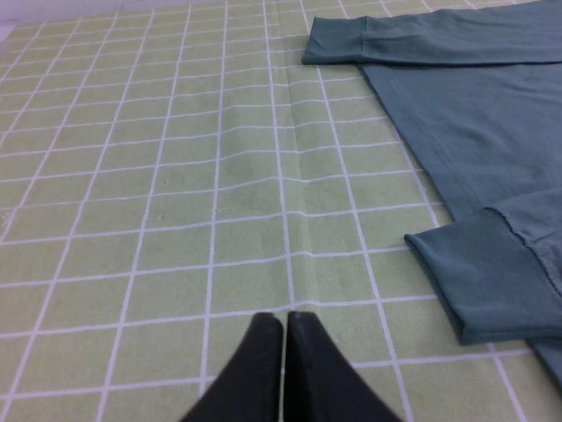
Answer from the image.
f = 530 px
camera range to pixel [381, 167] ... 383 mm
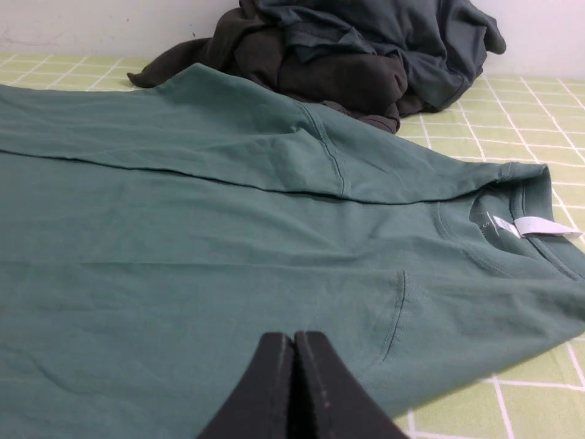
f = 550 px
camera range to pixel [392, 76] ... 541 mm
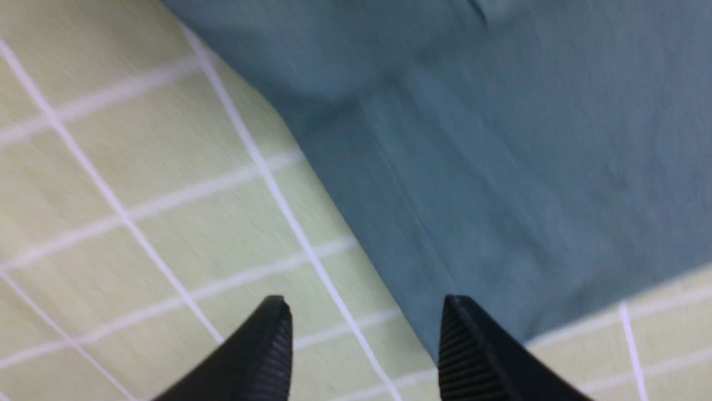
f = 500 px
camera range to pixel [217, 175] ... 153 mm
